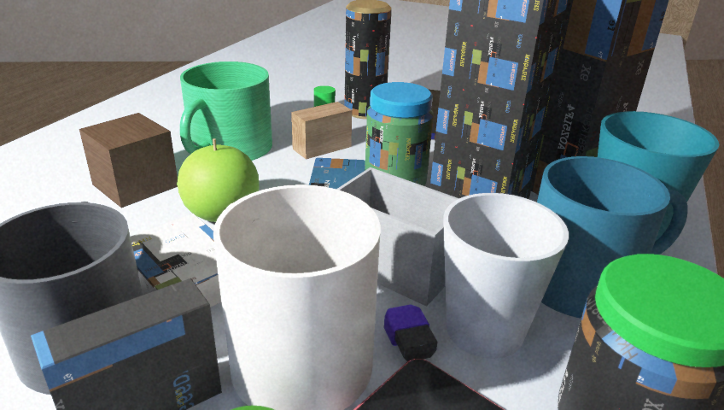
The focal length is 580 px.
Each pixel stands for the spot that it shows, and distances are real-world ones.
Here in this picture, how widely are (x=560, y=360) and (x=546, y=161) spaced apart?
0.225 meters

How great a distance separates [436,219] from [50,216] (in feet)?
0.892

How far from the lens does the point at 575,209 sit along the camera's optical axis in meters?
0.390

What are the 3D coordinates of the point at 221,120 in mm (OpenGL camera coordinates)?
(-141, 85, -586)

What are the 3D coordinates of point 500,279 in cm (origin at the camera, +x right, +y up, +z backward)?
(8.2, -4.4, -34.3)

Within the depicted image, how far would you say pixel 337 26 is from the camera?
3.591ft

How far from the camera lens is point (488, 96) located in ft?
1.519

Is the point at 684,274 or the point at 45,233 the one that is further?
the point at 45,233

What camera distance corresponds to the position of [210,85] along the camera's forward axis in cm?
65.0

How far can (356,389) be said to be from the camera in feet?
1.152

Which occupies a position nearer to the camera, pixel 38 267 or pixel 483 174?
pixel 38 267

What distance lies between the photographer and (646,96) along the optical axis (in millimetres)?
828

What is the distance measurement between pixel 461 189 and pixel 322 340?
9.71 inches

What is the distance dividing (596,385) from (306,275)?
162 mm

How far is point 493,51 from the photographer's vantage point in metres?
0.445

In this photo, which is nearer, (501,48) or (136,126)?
(501,48)

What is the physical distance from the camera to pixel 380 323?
415 mm

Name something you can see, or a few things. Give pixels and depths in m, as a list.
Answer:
- box [134, 354]: 0.305 m
- jar [399, 131]: 0.526 m
- mug [299, 315]: 0.298 m
